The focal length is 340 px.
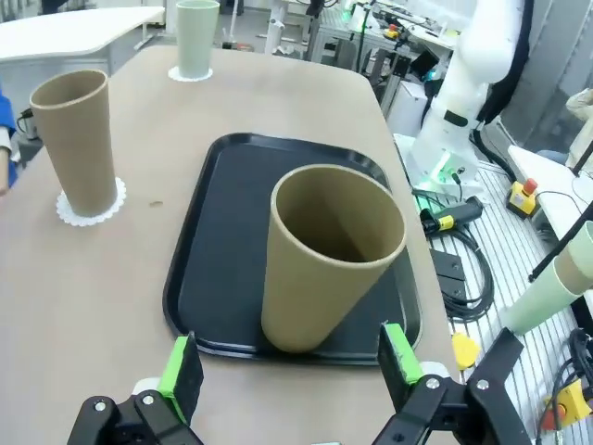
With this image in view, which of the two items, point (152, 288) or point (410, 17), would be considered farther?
point (410, 17)

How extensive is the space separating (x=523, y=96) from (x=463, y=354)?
11.805 feet

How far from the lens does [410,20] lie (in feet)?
6.915

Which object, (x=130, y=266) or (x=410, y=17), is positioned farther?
(x=410, y=17)

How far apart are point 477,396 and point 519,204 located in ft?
3.054

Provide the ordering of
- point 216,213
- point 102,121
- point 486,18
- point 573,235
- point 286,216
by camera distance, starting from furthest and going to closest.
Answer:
point 486,18 → point 573,235 → point 216,213 → point 102,121 → point 286,216

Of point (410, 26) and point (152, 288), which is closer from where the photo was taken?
point (152, 288)

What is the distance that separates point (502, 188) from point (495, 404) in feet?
3.310

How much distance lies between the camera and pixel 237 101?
0.580m

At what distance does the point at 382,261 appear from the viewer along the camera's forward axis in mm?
186

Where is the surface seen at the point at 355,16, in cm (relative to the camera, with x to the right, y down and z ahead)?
(41.9, -149.2, 202.3)

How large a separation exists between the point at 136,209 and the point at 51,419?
255 millimetres

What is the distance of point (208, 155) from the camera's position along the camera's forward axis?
434 mm

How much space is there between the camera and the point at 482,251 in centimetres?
67.2

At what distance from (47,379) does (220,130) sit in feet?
1.386

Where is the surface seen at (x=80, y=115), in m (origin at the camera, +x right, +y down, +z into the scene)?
(-0.195, -0.101, 0.248)

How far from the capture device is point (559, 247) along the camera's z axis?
48.7 centimetres

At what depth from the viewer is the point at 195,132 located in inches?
19.40

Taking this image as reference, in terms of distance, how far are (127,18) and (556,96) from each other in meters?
3.443

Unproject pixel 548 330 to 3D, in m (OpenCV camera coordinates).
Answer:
(0.542, 0.221, 0.550)

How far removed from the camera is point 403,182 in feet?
1.680

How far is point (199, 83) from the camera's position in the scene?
0.606 m

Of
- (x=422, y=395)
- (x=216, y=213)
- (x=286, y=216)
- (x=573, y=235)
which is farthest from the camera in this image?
(x=573, y=235)
